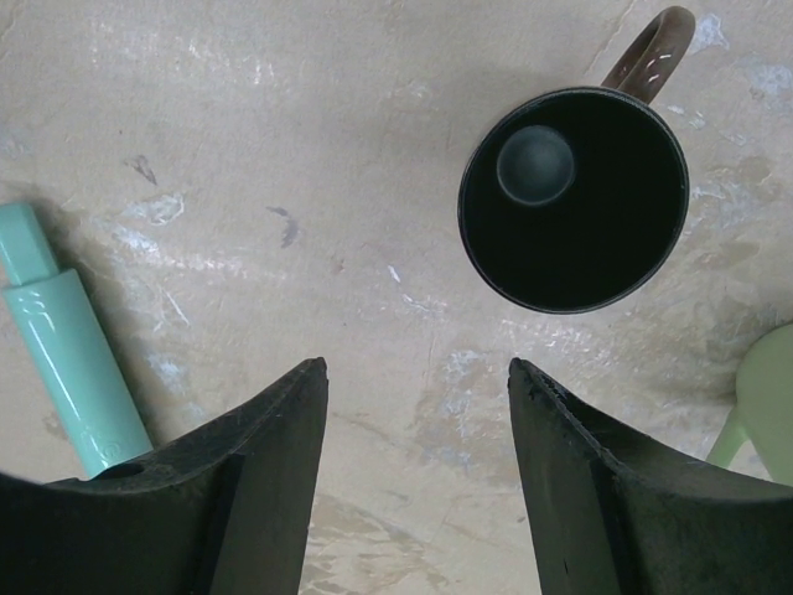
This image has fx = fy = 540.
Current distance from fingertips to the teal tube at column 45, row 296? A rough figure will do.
Around 20 cm
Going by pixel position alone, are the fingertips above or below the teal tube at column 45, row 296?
Below
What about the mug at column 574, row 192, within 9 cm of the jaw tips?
No
